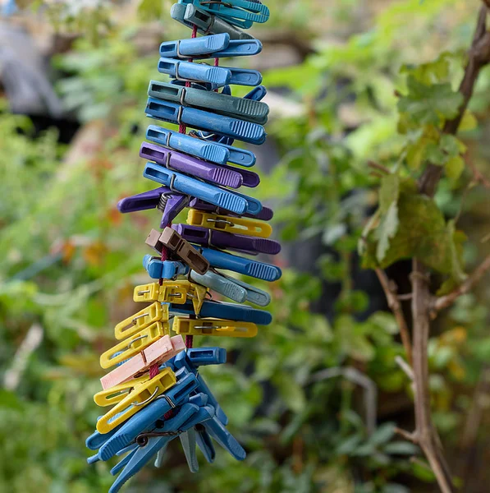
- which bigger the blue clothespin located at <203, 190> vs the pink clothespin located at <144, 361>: the blue clothespin
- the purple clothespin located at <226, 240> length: 73 mm
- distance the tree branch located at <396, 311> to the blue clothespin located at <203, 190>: 258 mm
